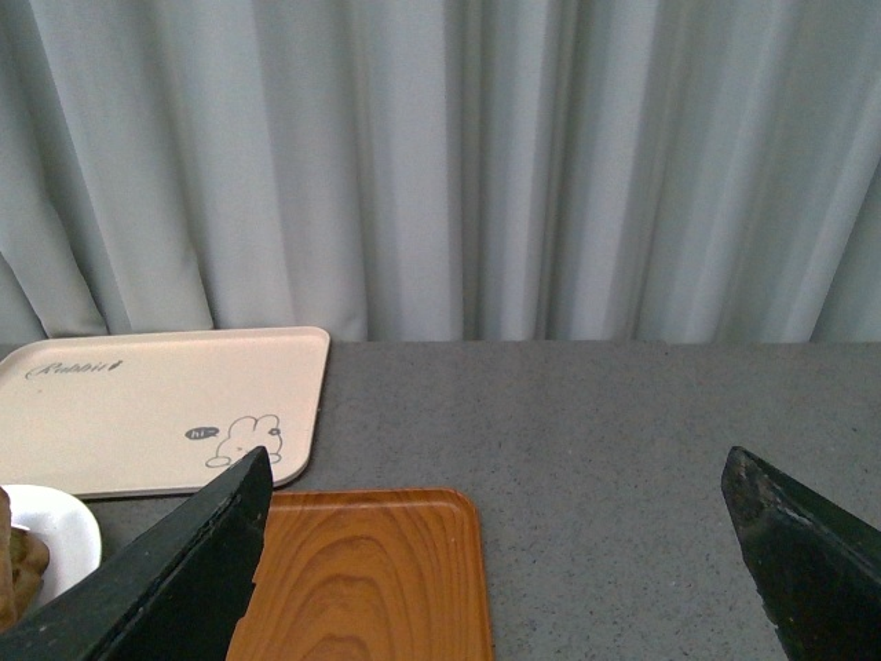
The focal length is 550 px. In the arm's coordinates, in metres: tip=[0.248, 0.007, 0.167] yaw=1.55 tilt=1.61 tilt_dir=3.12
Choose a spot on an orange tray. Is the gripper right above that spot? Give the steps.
Orange tray: pixel (368, 574)
Spot straight below the gripper: below the picture
Offset right in the picture ≈ -0.070 m
Offset up in the picture ≈ 0.194 m
Picture right, in the arm's axes = (cos(yaw), sin(yaw)) = (cos(1.55), sin(1.55)) = (0.021, 1.000)
Picture up, in the arm's axes = (-sin(yaw), cos(yaw)) = (-1.000, 0.021)
Move = offset right · picture right + offset up · picture up = -0.070 · (0.021, 1.000) + 0.194 · (-1.000, 0.021) = (-0.195, -0.066) m
Goal = tip + move = (0.248, 0.007) + (-0.195, -0.066) = (0.053, -0.059) m
Length of the move = √((-0.195)² + (-0.066)²) = 0.206 m
Lined up (within 0.02 m)? 0.206 ≥ 0.02, so no
